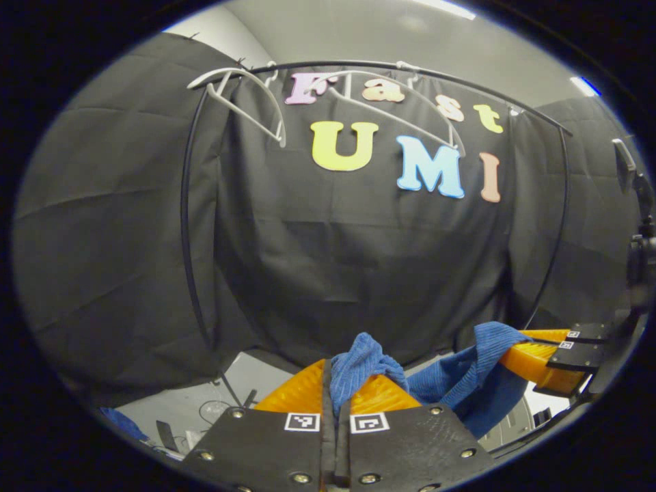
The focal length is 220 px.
Pixel [335, 225] nearer to the lens than pixel [344, 369]? Answer: no
Distance between pixel [366, 190] and pixel [399, 283] please
A rough figure will do. Answer: about 49 centimetres
Estimate the distance from the camera to pixel [245, 246]. A rough figure will do. Answer: about 95 centimetres
Does pixel [285, 168] sit beyond the 200 centimetres mark from the camera? Answer: no
Would pixel [399, 283] be more than 69 centimetres from the camera in this shot? Answer: yes
